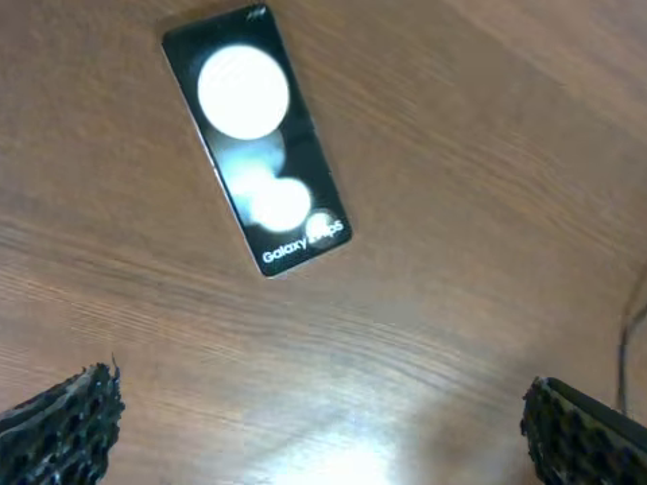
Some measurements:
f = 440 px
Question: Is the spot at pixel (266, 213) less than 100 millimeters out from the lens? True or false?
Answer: False.

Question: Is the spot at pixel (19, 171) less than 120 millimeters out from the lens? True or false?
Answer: False.

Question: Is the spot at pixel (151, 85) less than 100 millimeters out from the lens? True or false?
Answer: False.

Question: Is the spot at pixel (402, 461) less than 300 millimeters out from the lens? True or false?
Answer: False.

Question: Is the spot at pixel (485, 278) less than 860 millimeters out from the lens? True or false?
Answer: True.

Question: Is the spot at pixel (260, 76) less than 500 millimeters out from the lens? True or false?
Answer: True.

